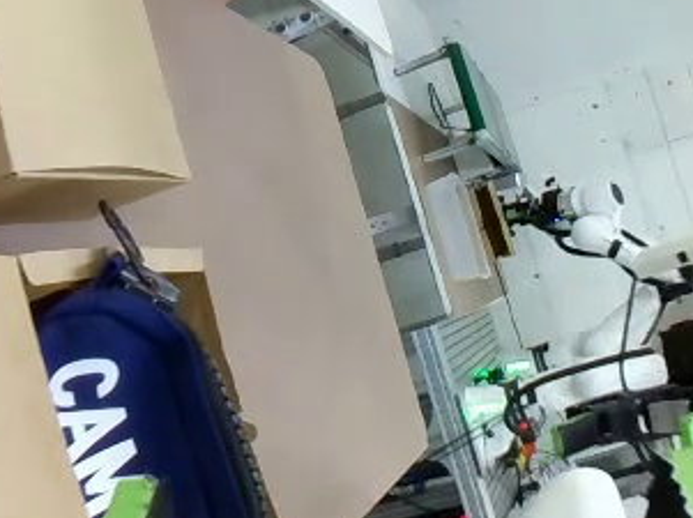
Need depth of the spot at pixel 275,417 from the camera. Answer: About 759 millimeters
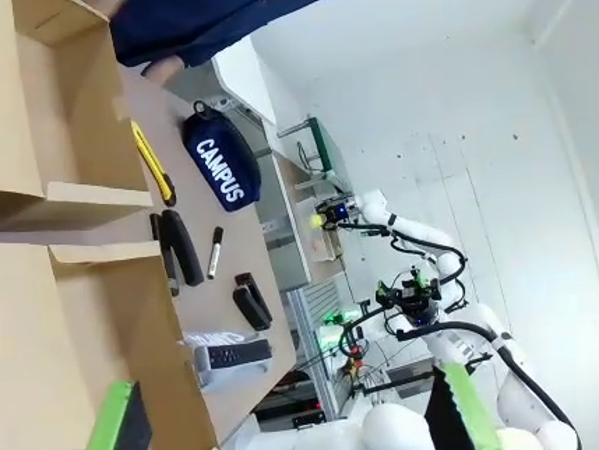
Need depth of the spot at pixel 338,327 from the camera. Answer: About 2461 millimeters
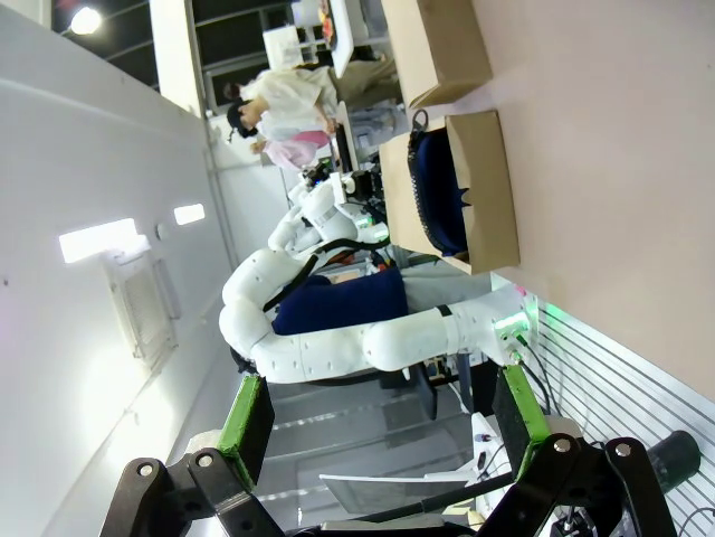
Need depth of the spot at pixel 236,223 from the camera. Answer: About 6147 millimeters
